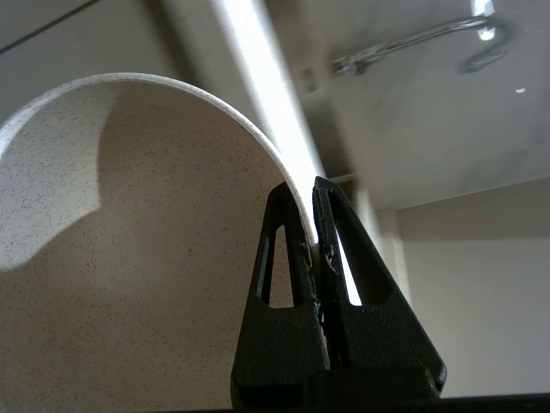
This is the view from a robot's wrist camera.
**The cream-white speckled bowl at column 102, row 246 — depth? Use a full sentence.**
The camera is separated from the cream-white speckled bowl at column 102, row 246 by 184 mm.

**What distance separates the point at column 421, row 240 from the camera? Use a full sentence.**
The photo places the point at column 421, row 240 at a depth of 892 mm.

**Measure the straight-line distance from the cream-white speckled bowl at column 102, row 246 to the point at column 451, row 311. Use a full sentence.**
The actual distance between the cream-white speckled bowl at column 102, row 246 and the point at column 451, row 311 is close to 666 mm.

